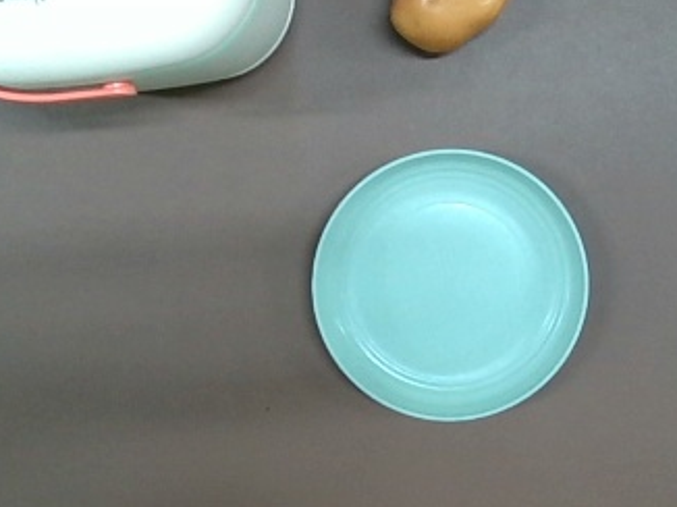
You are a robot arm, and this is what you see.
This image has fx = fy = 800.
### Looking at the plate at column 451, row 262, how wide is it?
0.201 metres.

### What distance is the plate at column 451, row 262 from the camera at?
0.589 metres.

